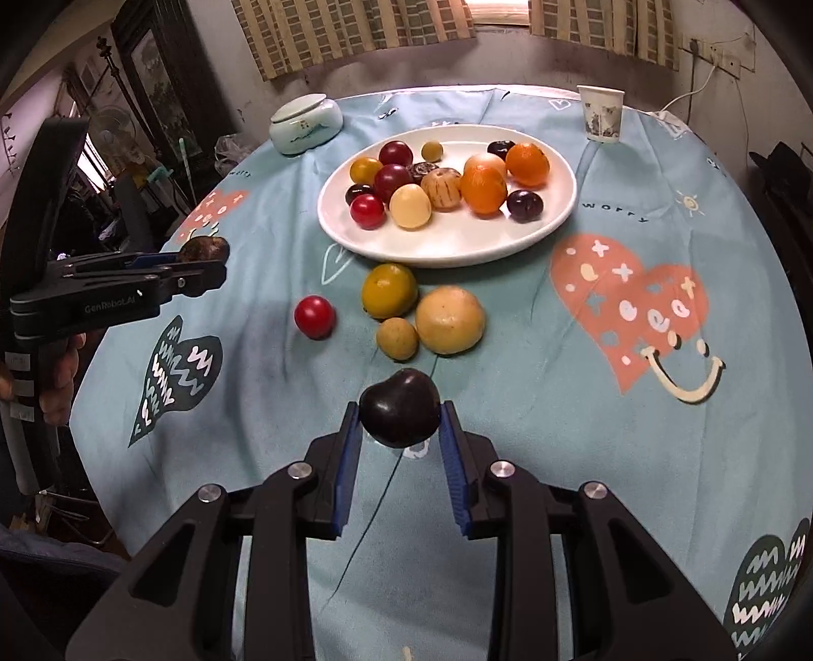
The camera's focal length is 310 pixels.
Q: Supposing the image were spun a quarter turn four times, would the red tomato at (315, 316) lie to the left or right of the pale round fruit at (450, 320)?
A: left
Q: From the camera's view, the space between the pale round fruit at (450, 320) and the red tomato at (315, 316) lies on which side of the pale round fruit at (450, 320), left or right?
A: left
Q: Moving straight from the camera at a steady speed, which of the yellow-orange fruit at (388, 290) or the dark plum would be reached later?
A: the yellow-orange fruit
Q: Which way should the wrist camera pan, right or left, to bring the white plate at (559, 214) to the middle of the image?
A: right
